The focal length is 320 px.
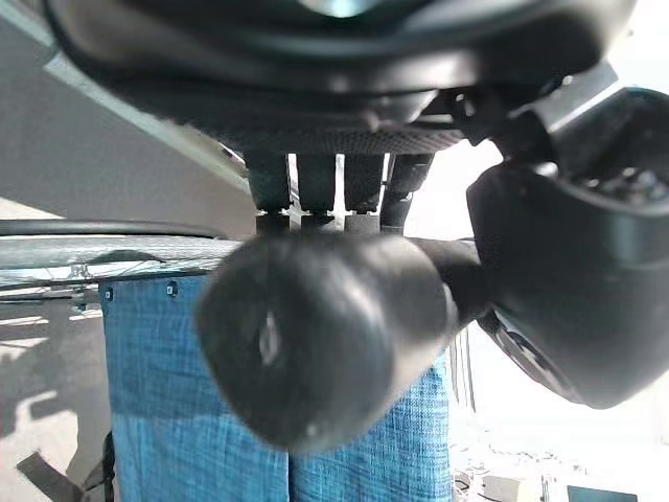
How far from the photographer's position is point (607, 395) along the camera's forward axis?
0.060 meters

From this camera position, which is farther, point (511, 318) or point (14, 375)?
point (14, 375)

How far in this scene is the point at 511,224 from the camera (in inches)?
2.24

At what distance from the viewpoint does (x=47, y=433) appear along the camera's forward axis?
2.028ft

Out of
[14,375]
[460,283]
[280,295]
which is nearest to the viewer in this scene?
[280,295]

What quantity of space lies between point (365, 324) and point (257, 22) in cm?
4.1

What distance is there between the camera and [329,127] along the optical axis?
2.45 inches

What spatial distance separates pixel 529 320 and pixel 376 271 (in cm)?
3.7

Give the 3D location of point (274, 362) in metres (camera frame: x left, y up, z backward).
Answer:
(0.010, -0.013, -0.043)

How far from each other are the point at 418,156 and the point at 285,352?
0.286 feet

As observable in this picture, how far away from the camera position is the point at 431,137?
0.247 ft

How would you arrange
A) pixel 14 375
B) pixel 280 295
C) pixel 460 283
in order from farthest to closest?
1. pixel 14 375
2. pixel 460 283
3. pixel 280 295

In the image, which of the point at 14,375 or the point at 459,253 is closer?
the point at 459,253

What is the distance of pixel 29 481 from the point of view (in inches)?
22.88

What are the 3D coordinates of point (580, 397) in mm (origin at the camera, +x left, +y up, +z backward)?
(-46, -27, -64)

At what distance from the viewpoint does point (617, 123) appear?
0.053 metres

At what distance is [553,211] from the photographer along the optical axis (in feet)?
0.167

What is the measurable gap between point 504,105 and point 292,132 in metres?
0.041

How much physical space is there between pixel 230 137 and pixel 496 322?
75mm

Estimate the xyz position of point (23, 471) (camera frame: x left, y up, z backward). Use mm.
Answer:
(613, -390, -576)

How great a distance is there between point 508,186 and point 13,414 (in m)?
0.885

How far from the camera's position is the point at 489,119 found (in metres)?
0.062

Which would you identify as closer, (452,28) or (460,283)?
(452,28)
